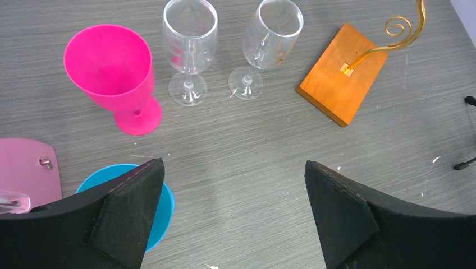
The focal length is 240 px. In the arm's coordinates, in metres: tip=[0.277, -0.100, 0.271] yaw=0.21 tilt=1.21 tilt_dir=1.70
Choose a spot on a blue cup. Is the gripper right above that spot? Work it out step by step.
Blue cup: at (106, 174)
Spot straight below the gripper: (203, 197)
Gap right in the picture ≈ -0.101 m
Gap up in the picture ≈ 0.007 m
Picture right, in the arm's axes = (cos(yaw), sin(yaw)) = (cos(0.21), sin(0.21)) = (0.978, 0.208)
Picture up, in the arm's axes = (-sin(yaw), cos(yaw)) = (-0.208, 0.978)
Move = gap right × picture right + gap up × picture up = -0.101 × (0.978, 0.208) + 0.007 × (-0.208, 0.978) = (-0.100, -0.014) m
Target = tip + move = (0.277, -0.100) + (-0.100, -0.014) = (0.177, -0.114) m
Length of the move = √((-0.100)² + (-0.014)²) = 0.101 m
Lined up (within 0.02 m)? 0.101 ≥ 0.02, so no
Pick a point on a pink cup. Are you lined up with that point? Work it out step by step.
Pink cup: at (108, 54)
Spot straight below the gripper: (203, 197)
Gap right in the picture ≈ -0.129 m
Gap up in the picture ≈ 0.150 m
Picture right, in the arm's axes = (cos(yaw), sin(yaw)) = (cos(0.21), sin(0.21)) = (0.978, 0.208)
Picture up, in the arm's axes = (-sin(yaw), cos(yaw)) = (-0.208, 0.978)
Move = gap right × picture right + gap up × picture up = -0.129 × (0.978, 0.208) + 0.150 × (-0.208, 0.978) = (-0.157, 0.120) m
Target = tip + move = (0.277, -0.100) + (-0.157, 0.120) = (0.120, 0.020) m
Length of the move = √((-0.157)² + 0.120²) = 0.198 m
Lined up (within 0.02 m)? 0.198 ≥ 0.02, so no
